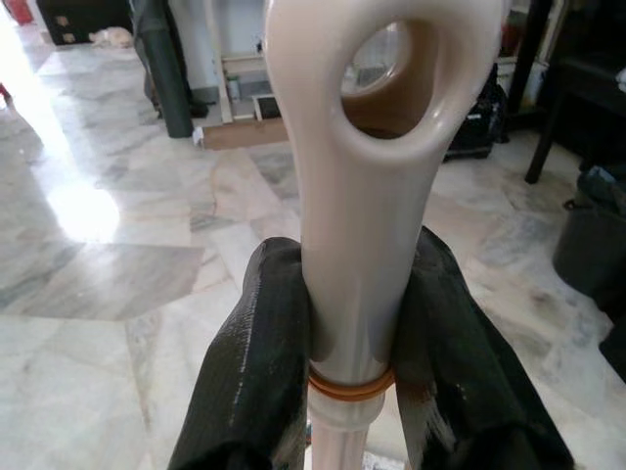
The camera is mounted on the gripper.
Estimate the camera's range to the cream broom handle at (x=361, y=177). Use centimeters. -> 6 centimeters
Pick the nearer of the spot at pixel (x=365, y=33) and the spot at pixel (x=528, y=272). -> the spot at pixel (x=365, y=33)
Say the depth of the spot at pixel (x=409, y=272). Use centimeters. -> 7 centimeters
